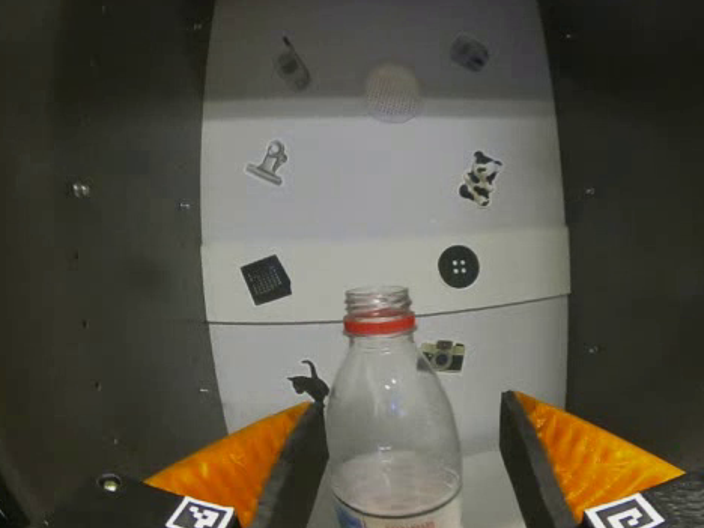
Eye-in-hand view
Question: Pixel <593, 397> vs pixel <125, 211>: is the first one nearer the camera? True or false?
Answer: False

Question: What is the direct line distance between pixel <603, 182> and pixel <357, 100>? Roughly is fine. Tell me briefly.
Answer: distance from pixel <603, 182> to pixel <357, 100> is roughly 23 centimeters

Question: Compute the depth of pixel <265, 104> in camera coordinates. Roughly is fine. Tell me briefly.
Answer: Pixel <265, 104> has a depth from the camera of 38 centimeters.

Question: Find the depth of pixel <312, 260>. Roughly is fine. Use a full sentence.
Answer: Seen from the camera, pixel <312, 260> lies at a depth of 40 centimeters.

Question: Estimate the distance between the camera and pixel <357, 100>. Roughly is fine. Tell me briefly.
Answer: The z-distance from the camera to pixel <357, 100> is 39 centimeters.

Question: From where this photo was taken, how far away is pixel <318, 310>? Roughly is fine. Tell me briefly.
Answer: The depth of pixel <318, 310> is 40 centimeters.

